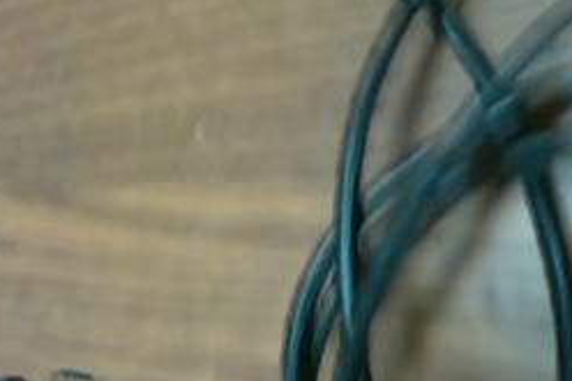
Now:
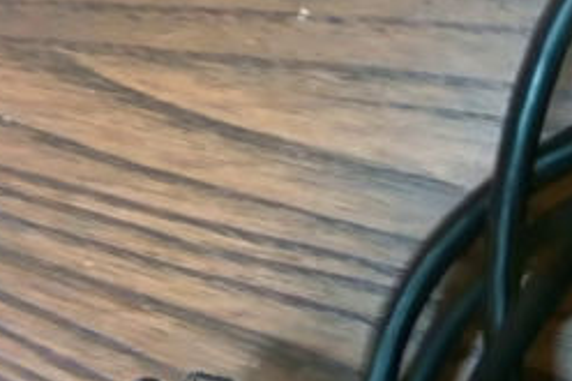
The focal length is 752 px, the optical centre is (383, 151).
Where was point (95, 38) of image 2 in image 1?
[71, 177]
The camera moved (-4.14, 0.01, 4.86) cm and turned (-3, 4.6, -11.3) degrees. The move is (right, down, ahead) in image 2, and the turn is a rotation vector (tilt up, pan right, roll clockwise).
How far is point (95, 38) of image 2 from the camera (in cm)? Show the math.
In image 1: (71, 177)
Lens distortion: small
Corrected for the turn = (71, 177) rotated by (3, -4.6, 11.3) degrees = (2, 68)
Parallax in x = 2 - 95 = -93 px
Pixels from centre = 2 - 383 = -381 px
Depth = (focal length * move right - pixels from centre * move ahead) / parallax = (752 * (-4.14) - (-381) * 4.86) / (-93) = (-3113.28 - (-1851.66)) / (-93) = -1261.62 / (-93) = 13.6 cm
